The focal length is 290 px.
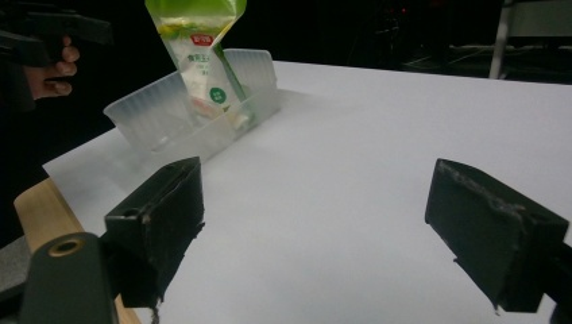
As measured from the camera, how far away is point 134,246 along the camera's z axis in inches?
2.47

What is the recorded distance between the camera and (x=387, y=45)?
183.1 cm

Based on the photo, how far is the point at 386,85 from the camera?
474 millimetres

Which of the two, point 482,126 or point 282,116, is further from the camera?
point 282,116

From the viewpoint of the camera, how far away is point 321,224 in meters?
0.282

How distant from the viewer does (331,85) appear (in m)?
0.520

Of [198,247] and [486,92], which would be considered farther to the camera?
[486,92]

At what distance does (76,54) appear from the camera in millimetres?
353

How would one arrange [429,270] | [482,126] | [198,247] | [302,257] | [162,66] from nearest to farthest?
1. [429,270]
2. [302,257]
3. [198,247]
4. [482,126]
5. [162,66]

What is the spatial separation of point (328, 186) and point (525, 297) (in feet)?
0.848

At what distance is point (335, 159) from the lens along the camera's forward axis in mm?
355

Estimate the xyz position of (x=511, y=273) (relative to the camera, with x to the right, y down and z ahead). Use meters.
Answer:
(0.048, 0.024, 0.061)

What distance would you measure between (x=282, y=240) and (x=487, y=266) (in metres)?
0.221

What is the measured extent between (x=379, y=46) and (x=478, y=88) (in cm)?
155.4

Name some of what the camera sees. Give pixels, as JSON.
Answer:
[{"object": "clear bin", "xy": [145, 111]}]

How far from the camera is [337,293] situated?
0.226 meters

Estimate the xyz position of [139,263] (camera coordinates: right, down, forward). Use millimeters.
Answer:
(-32, 23, 64)

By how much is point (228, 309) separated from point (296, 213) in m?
0.109
